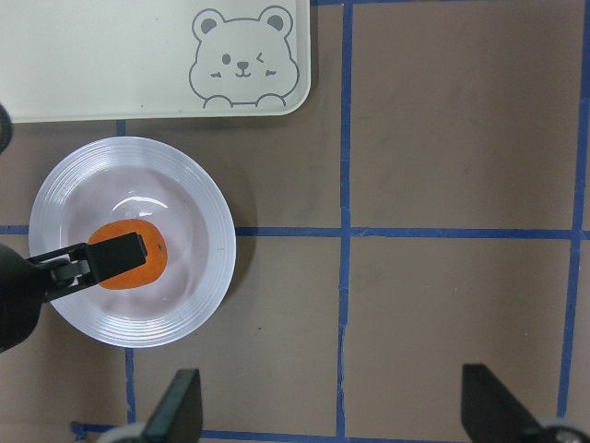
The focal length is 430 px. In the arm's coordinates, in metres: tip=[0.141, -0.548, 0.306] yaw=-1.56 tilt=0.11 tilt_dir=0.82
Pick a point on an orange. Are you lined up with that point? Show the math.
Orange: at (148, 272)
Where the gripper would land: (331, 263)
Offset right in the image ≈ -0.179 m
Offset up in the image ≈ 0.001 m
Image right, in the arm's axes = (cos(yaw), sin(yaw)) = (cos(-1.56), sin(-1.56)) = (0.011, -1.000)
Image up, in the arm's axes = (-sin(yaw), cos(yaw)) = (1.000, 0.011)
Move = offset right · image right + offset up · image up = -0.179 · (0.011, -1.000) + 0.001 · (1.000, 0.011) = (-0.001, 0.179) m
New position = tip + move = (0.141, -0.548) + (-0.001, 0.179) = (0.140, -0.369) m
Length of the move = √((-0.001)² + 0.179²) = 0.179 m
Lined up (within 0.02 m)? 0.179 ≥ 0.02, so no
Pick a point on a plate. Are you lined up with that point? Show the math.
Plate: at (115, 179)
Where the gripper would land: (331, 263)
Offset right in the image ≈ -0.225 m
Offset up in the image ≈ 0.095 m
Image right, in the arm's axes = (cos(yaw), sin(yaw)) = (cos(-1.56), sin(-1.56)) = (0.011, -1.000)
Image up, in the arm's axes = (-sin(yaw), cos(yaw)) = (1.000, 0.011)
Move = offset right · image right + offset up · image up = -0.225 · (0.011, -1.000) + 0.095 · (1.000, 0.011) = (0.093, 0.226) m
New position = tip + move = (0.141, -0.548) + (0.093, 0.226) = (0.234, -0.322) m
Length of the move = √(0.093² + 0.226²) = 0.244 m
Lined up (within 0.02 m)? 0.244 ≥ 0.02, so no
